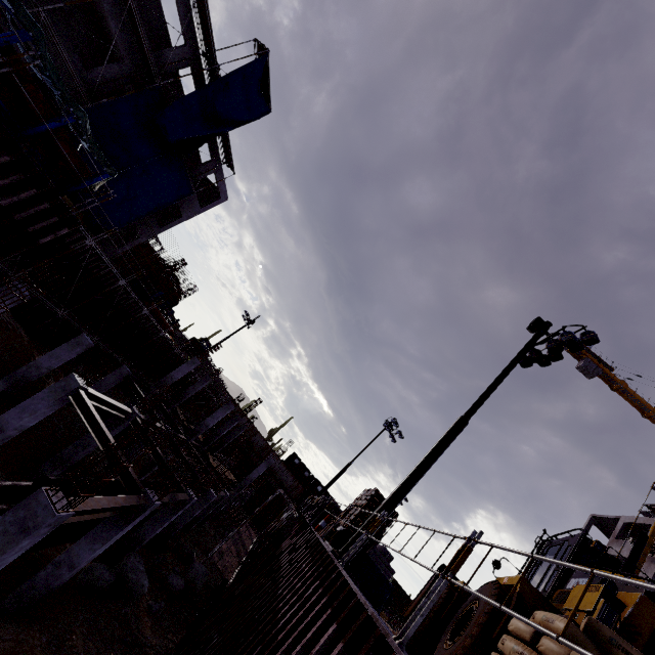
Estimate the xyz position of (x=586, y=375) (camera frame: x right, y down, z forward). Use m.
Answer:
(40.55, 7.44, 51.19)

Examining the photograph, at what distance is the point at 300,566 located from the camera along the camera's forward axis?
297 inches

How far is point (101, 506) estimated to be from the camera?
775 cm

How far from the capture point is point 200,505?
1894cm

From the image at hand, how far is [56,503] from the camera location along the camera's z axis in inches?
236

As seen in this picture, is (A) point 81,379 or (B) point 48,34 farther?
(B) point 48,34

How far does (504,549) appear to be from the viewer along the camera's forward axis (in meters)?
3.16

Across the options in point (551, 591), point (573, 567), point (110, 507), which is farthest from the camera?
point (110, 507)

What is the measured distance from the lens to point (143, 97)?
62.8 ft

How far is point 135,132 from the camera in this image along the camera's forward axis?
20172 millimetres

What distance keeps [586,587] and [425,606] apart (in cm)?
188

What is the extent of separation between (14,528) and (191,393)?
1067 inches

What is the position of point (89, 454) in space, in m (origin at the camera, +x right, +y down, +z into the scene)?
(-13.42, 7.19, 18.47)

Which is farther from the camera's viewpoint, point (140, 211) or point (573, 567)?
point (140, 211)

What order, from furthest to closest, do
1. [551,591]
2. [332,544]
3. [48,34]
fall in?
[48,34] > [332,544] > [551,591]

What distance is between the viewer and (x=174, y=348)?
104 feet

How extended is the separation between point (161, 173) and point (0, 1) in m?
16.2

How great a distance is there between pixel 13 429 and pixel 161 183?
19.0m

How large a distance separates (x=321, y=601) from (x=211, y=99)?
2651cm

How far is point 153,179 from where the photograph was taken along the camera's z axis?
23.1 metres

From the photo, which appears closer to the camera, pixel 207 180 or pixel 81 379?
pixel 81 379

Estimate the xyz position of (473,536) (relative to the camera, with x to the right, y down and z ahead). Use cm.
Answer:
(169, 242, 379)

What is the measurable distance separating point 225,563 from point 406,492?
39.0 ft
